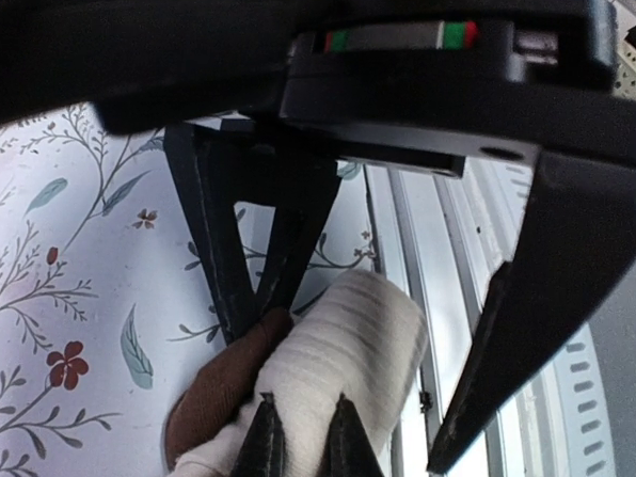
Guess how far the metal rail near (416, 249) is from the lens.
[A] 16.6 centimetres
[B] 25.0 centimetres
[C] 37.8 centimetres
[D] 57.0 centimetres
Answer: [A]
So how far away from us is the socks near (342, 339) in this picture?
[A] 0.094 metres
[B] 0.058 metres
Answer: [A]
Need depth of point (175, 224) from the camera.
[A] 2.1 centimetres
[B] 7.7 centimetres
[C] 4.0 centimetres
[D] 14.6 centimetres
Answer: [D]
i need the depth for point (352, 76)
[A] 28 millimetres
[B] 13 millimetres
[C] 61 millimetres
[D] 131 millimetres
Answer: [C]
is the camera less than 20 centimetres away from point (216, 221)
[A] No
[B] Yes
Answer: [B]
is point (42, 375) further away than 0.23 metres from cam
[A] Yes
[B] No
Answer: [B]
